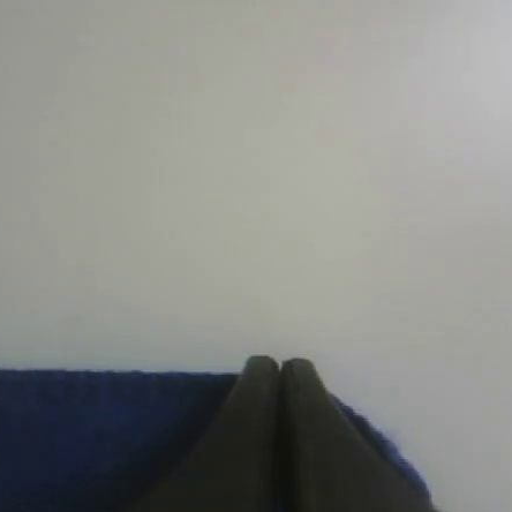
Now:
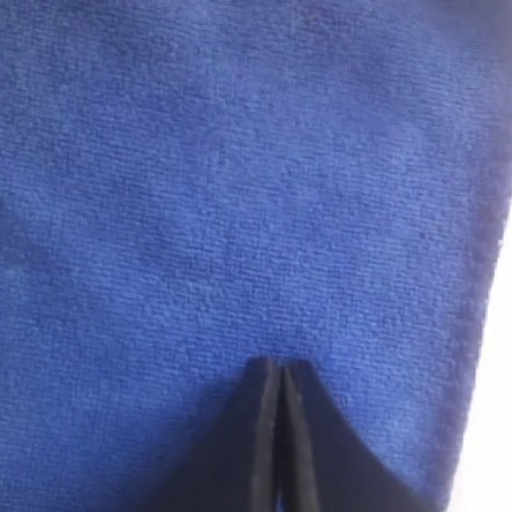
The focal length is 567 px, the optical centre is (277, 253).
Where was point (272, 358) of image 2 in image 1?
moved
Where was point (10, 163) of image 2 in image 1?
out of view
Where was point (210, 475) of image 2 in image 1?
on the gripper
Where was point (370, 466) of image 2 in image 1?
on the gripper
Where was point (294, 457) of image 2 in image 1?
on the gripper
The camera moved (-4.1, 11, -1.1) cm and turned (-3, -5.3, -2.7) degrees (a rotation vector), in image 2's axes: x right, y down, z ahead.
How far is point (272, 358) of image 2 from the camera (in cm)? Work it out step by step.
Match in image 1: it moved, so can't triangulate
Depth ≈ 11.6 cm
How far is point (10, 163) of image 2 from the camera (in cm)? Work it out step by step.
Match in image 1: out of view, so can't triangulate
Depth ≈ 10.8 cm
